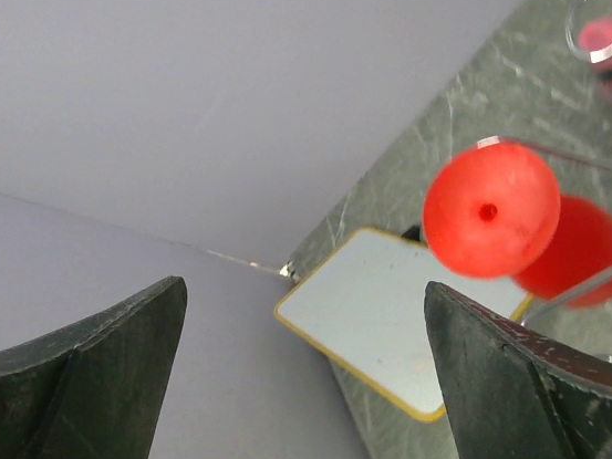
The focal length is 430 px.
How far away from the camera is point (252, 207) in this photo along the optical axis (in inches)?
29.56

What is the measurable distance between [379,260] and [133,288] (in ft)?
1.141

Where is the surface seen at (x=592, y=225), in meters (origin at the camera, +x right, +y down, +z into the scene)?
(0.189, -0.003, 0.282)

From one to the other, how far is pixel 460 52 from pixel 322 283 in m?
0.423

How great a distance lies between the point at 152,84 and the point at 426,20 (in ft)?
1.298

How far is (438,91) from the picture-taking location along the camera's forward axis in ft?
2.354

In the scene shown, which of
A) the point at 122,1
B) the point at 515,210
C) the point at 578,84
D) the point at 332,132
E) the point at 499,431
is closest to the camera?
the point at 499,431

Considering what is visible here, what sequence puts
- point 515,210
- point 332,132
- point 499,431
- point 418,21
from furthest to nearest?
point 332,132
point 418,21
point 515,210
point 499,431

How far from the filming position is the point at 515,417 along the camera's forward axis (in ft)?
0.283

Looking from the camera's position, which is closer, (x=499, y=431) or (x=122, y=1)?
(x=499, y=431)

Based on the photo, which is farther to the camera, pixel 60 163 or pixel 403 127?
pixel 403 127

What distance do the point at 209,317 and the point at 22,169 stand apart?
0.320 m

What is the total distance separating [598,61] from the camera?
1.440ft

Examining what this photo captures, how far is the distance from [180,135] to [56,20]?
195 millimetres

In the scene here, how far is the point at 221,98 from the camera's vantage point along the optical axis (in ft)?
1.964

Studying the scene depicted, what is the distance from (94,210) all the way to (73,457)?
2.049ft

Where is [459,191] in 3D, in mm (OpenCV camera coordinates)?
(87, -21, 243)

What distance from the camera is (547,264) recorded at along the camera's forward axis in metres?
0.274

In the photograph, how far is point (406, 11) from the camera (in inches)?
23.85

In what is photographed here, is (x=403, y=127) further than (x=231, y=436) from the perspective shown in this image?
Yes

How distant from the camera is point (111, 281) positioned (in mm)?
573

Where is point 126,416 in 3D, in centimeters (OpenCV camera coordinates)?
(-4.4, 4.6, 10.5)

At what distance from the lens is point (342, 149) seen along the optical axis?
0.734 meters
